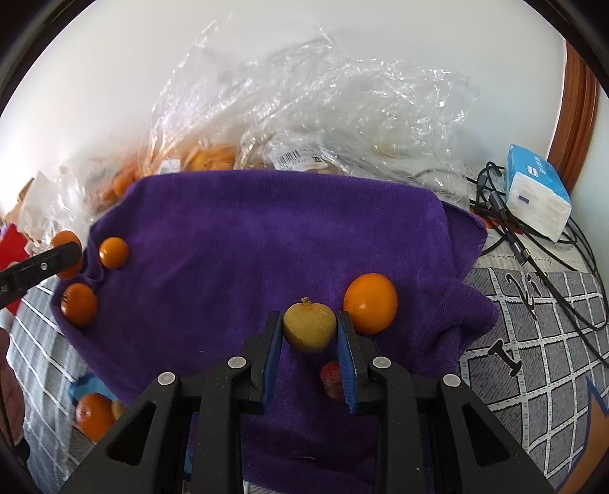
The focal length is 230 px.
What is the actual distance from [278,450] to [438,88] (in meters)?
0.294

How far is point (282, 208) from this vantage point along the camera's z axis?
20.2 centimetres

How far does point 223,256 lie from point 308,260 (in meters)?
0.069

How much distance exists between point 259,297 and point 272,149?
0.152 metres

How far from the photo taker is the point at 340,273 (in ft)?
0.523

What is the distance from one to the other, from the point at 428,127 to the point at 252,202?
0.681 ft

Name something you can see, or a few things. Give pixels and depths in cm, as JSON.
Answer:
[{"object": "yellow-brown fruit", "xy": [309, 326], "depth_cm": 10.5}, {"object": "loose orange", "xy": [370, 303], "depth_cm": 11.7}]

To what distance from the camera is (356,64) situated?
18.1 centimetres

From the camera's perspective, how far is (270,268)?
16.8 centimetres

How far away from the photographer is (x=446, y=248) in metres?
0.130

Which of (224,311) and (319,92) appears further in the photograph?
(319,92)

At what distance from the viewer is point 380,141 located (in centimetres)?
23.5

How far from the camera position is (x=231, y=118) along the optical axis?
25.3cm

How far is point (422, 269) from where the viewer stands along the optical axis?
140 millimetres

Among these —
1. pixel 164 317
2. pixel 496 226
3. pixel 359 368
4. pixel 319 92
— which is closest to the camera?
pixel 359 368

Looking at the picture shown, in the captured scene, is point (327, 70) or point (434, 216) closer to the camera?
point (434, 216)

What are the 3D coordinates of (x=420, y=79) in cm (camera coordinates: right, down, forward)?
(10.4, -16.7, 15.3)

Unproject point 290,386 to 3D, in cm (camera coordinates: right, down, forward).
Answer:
(-1.0, 7.0, 11.5)
